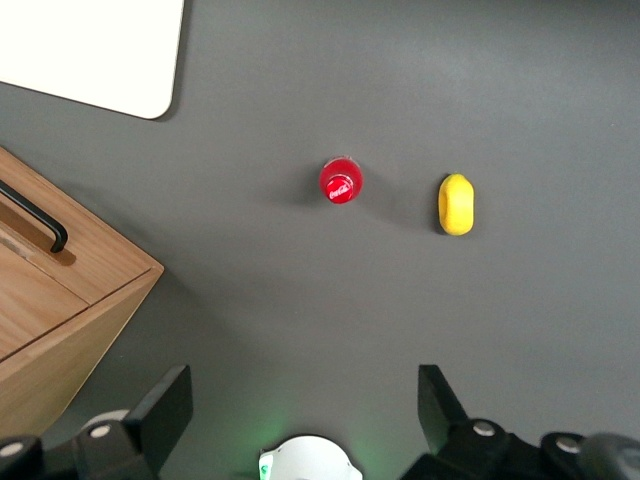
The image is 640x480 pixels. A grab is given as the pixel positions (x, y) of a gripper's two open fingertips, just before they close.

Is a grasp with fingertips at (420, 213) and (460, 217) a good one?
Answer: No

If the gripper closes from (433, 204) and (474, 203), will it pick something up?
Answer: Yes

